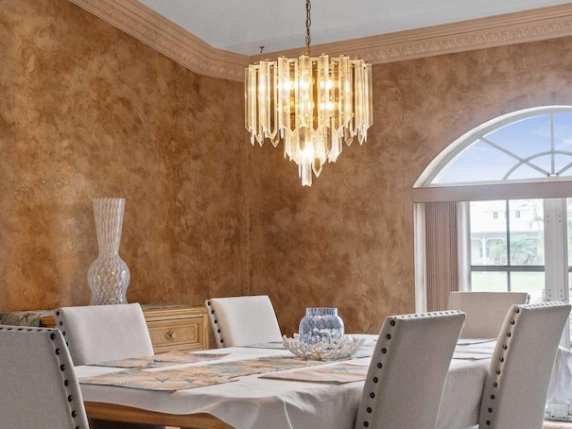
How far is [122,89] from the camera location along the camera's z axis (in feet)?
18.0

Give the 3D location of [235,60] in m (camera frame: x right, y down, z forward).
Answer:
(-0.39, -1.21, 6.29)

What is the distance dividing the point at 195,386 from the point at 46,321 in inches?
82.8

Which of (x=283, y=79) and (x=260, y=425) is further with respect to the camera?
(x=283, y=79)

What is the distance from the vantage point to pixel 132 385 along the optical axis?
8.38 ft

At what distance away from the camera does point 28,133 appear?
479cm

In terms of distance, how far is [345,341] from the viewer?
3313mm

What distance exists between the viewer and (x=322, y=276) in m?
6.07

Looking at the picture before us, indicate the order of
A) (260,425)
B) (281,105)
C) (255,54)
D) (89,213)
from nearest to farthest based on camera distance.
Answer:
1. (260,425)
2. (281,105)
3. (89,213)
4. (255,54)

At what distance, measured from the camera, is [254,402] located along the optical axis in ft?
7.39

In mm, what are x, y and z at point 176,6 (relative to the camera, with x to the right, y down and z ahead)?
(-733, -1394, 5336)

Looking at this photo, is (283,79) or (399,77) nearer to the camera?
(283,79)

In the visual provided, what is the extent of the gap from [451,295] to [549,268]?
1.15 m

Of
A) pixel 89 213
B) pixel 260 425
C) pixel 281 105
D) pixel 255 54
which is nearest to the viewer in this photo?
pixel 260 425

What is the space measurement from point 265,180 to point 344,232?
0.83m

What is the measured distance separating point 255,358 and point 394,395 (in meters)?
0.89

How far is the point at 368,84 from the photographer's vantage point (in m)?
3.86

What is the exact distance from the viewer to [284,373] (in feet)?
9.09

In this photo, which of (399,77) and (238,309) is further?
(399,77)

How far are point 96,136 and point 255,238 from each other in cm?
168

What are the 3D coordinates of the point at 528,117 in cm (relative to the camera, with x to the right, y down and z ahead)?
(164, -65, 539)

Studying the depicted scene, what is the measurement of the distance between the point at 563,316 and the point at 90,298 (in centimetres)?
306

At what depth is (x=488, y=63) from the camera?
5.46 m
